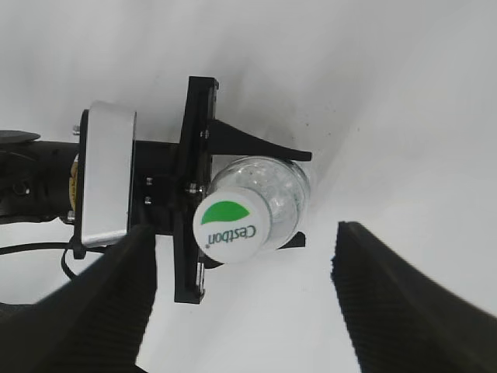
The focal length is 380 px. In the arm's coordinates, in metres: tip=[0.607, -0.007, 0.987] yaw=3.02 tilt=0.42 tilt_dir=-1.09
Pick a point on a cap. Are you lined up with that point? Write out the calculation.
Cap: pixel (231, 225)
Where the gripper would land: (265, 228)
Error right in the picture ≈ -0.013 m
Error up in the picture ≈ 0.001 m
Picture right, in the arm's axes = (cos(yaw), sin(yaw)) = (cos(3.02), sin(3.02)) = (-0.993, 0.121)
Picture up, in the arm's axes = (-sin(yaw), cos(yaw)) = (-0.121, -0.993)
Move = error right × picture right + error up × picture up = -0.013 × (-0.993, 0.121) + 0.001 × (-0.121, -0.993) = (0.013, -0.003) m
Target = tip + move = (0.607, -0.007) + (0.013, -0.003) = (0.620, -0.010) m
Length of the move = √(0.013² + (-0.003)²) = 0.013 m
Lined up (within 0.02 m)? 0.013 < 0.02, so yes
